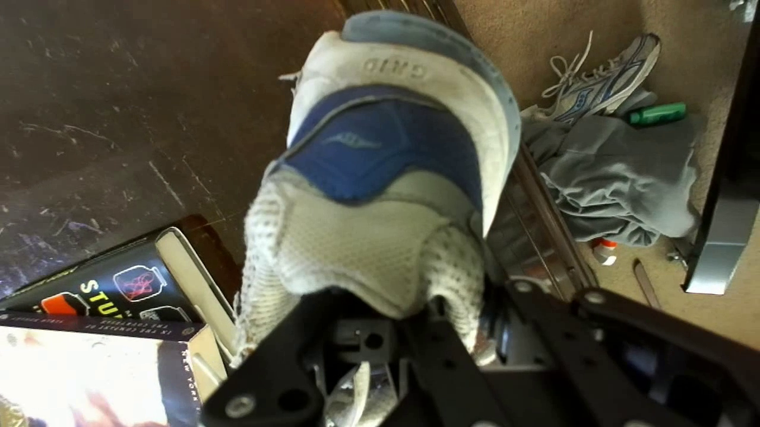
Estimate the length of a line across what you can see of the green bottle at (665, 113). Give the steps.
True size ≈ 10.9 cm
Edge pixels: (628, 120), (686, 110)
Apparent size = √((686 − 628)² + (120 − 110)²) = 59 px
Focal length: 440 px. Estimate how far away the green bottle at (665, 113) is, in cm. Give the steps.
Distance from the camera = focal length × true size / apparent size = 440 × 10.9 / 59 = 81.3 cm
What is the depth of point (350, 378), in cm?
10.8
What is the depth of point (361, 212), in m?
0.116
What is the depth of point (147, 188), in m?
0.304
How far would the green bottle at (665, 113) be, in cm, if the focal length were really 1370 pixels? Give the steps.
Distance from the camera = focal length × true size / apparent size = 1370 × 10.9 / 59 = 253.1 cm
